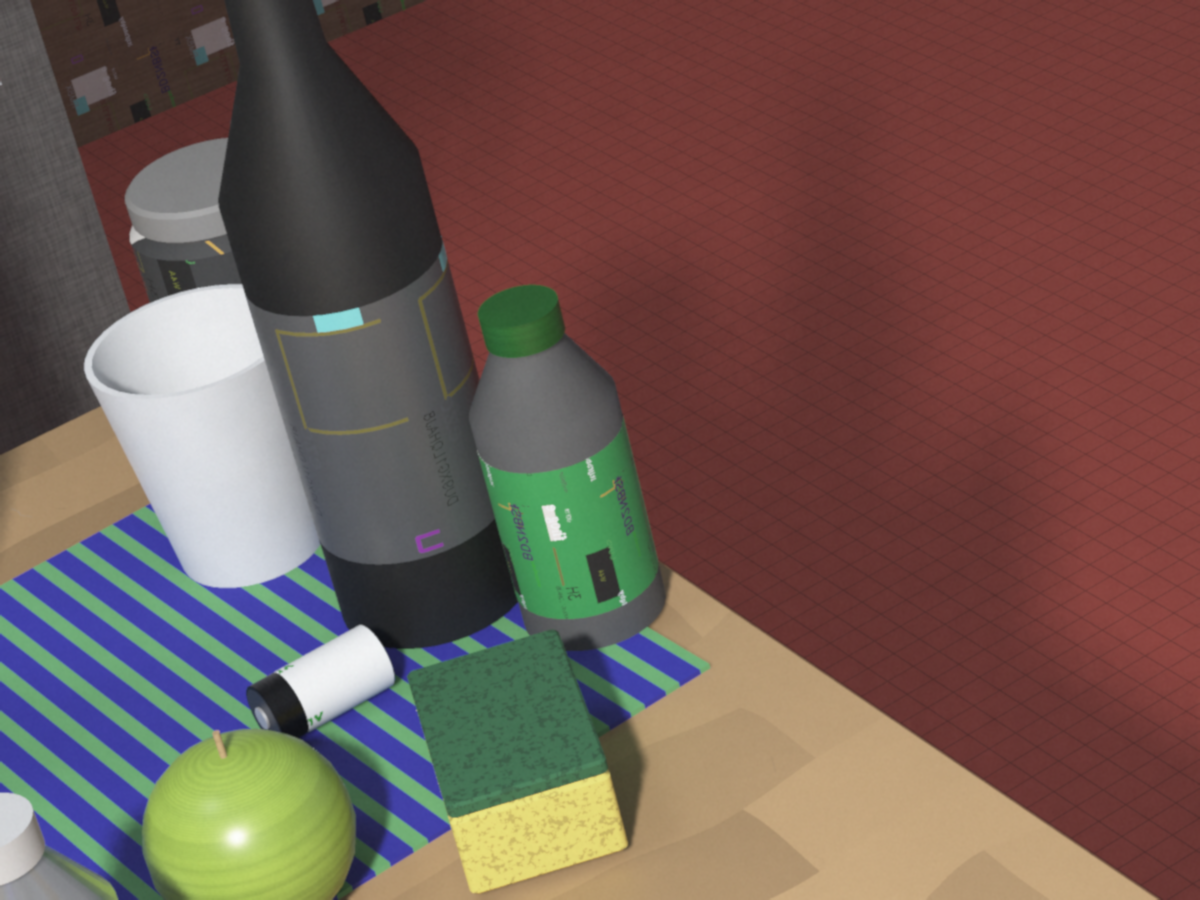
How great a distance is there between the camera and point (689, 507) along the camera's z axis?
309.1 cm

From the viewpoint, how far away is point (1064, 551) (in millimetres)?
2912

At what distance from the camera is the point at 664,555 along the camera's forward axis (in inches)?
119.46

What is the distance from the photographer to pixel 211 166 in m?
1.48

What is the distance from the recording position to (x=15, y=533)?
1.48 metres

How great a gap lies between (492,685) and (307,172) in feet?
0.64

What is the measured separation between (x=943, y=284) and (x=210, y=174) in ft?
6.31

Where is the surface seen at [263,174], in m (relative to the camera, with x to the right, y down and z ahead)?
(-0.120, -0.098, 1.242)

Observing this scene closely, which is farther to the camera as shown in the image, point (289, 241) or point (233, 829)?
point (289, 241)

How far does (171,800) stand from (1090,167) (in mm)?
2411

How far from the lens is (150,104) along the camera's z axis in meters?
4.04

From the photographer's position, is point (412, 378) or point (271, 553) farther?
point (271, 553)

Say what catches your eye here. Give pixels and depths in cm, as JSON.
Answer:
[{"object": "bottle", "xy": [562, 477], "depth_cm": 127.1}, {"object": "sponge", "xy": [517, 761], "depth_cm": 119.2}]

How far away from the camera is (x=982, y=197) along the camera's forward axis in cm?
346.3

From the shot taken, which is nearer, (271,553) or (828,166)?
(271,553)

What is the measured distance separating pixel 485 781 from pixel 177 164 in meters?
0.41

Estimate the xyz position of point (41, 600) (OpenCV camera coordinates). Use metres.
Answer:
(-0.229, 0.062, 1.425)

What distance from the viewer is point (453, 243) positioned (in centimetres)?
361.8
